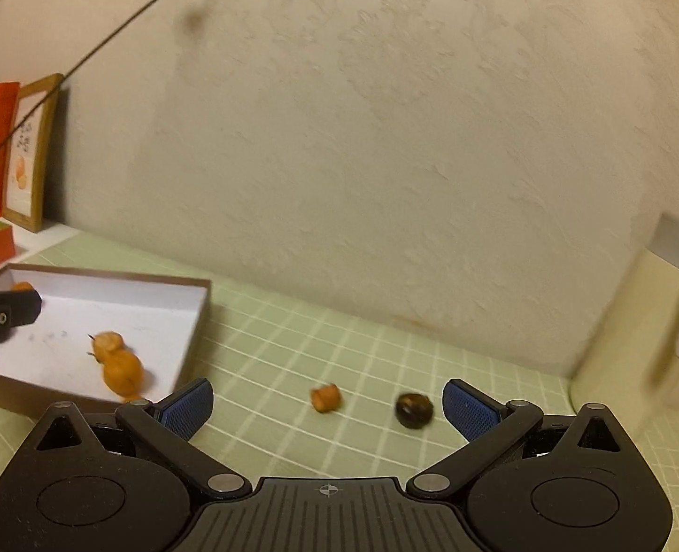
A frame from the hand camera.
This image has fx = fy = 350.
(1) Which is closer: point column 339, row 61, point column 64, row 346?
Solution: point column 64, row 346
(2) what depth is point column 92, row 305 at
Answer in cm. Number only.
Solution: 36.9
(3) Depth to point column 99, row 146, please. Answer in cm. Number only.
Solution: 52.9
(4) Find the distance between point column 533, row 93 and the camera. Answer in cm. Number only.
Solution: 33.2
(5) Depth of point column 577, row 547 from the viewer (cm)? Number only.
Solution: 3.2
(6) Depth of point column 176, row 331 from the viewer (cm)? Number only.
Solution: 36.7
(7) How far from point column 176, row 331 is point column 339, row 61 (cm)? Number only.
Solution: 38.3
